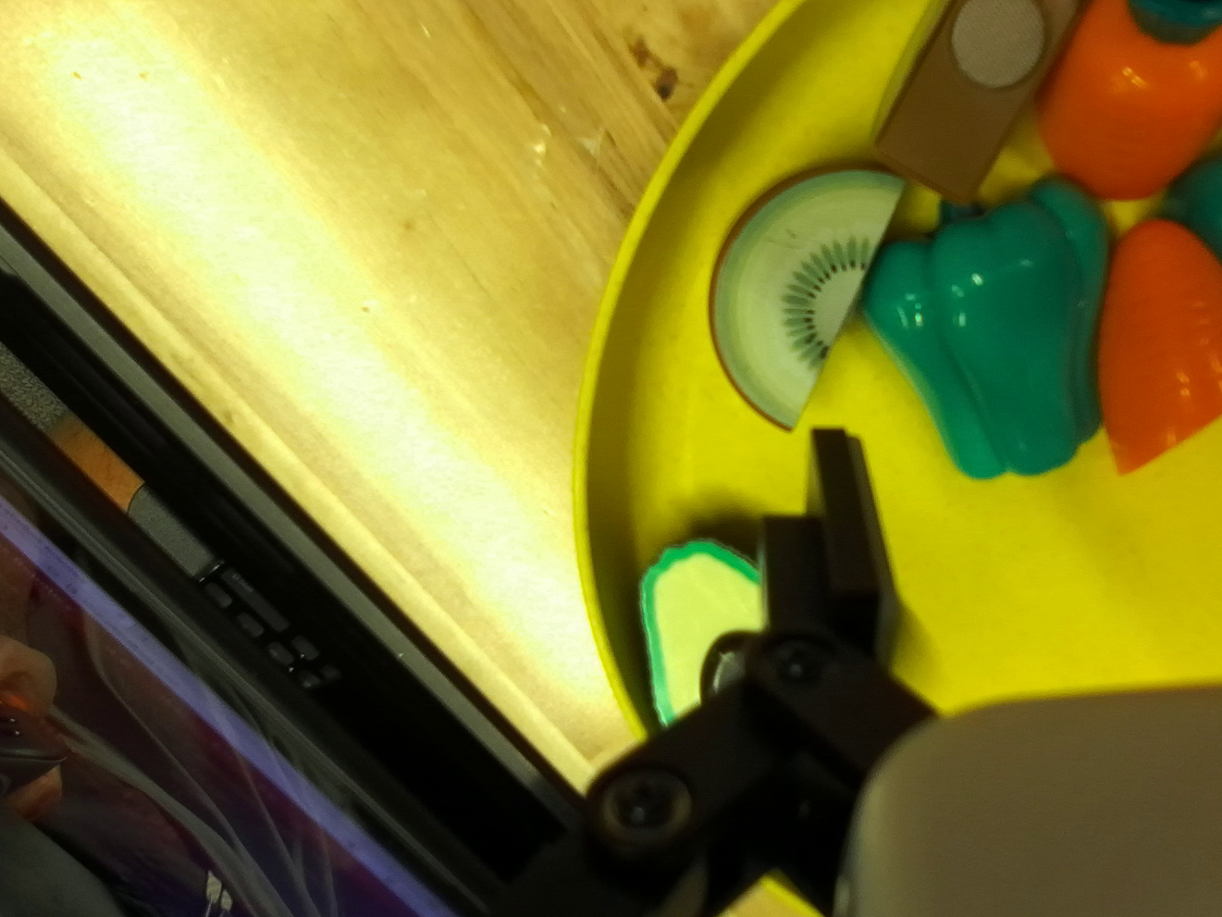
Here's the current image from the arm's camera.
Query: What gripper opening do I need for the kiwi slice in millimeters?
Result: roughly 25 mm
Query: Longest visible extent of the kiwi slice in millimeters?
Result: roughly 43 mm
